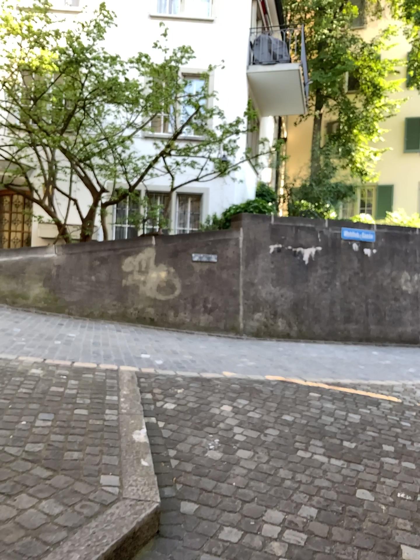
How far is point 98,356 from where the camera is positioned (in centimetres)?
449

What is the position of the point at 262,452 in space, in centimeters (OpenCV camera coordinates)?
(30, 101, 274)

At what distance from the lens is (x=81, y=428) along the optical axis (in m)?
2.60

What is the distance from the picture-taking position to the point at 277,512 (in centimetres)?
215

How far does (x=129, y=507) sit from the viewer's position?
1.92 meters

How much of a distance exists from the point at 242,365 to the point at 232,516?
2.74 meters

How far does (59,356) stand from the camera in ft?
14.1

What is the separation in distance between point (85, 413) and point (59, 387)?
504mm

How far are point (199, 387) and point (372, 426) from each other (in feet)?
4.36

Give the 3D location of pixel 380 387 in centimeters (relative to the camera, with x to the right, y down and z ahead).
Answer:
(163, 105, 453)

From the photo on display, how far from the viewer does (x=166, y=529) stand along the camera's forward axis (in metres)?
2.02

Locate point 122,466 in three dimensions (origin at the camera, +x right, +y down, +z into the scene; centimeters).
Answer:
(-42, 90, 225)

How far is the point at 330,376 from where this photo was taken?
15.7 ft

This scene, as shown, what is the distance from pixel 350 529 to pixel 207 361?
2.92m

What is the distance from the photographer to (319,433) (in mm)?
3068

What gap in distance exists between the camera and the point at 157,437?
2.84 meters
